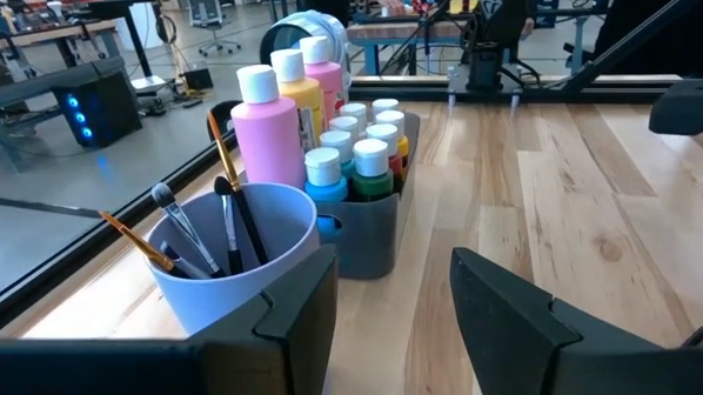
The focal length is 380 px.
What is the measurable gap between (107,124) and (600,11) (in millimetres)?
3673

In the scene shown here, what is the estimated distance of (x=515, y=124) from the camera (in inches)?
23.01

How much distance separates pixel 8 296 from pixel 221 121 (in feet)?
1.296

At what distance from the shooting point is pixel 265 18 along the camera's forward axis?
5500mm

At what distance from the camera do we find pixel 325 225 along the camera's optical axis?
0.294 metres

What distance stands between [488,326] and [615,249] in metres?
0.315

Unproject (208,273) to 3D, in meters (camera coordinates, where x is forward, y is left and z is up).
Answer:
(0.191, 0.071, -0.038)

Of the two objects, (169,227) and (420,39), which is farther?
(420,39)

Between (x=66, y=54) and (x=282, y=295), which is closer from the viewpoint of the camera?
(x=282, y=295)

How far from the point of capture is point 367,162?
0.297m

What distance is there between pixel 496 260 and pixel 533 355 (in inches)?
11.00

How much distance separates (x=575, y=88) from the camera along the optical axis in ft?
2.129

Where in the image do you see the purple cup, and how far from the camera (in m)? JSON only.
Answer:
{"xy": [222, 300], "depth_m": 0.145}

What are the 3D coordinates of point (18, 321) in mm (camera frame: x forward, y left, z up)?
(316, 274, -102)

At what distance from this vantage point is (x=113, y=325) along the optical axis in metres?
0.303

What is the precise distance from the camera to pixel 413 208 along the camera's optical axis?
0.407 metres

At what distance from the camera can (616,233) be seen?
33.9 centimetres

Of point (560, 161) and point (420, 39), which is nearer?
point (560, 161)
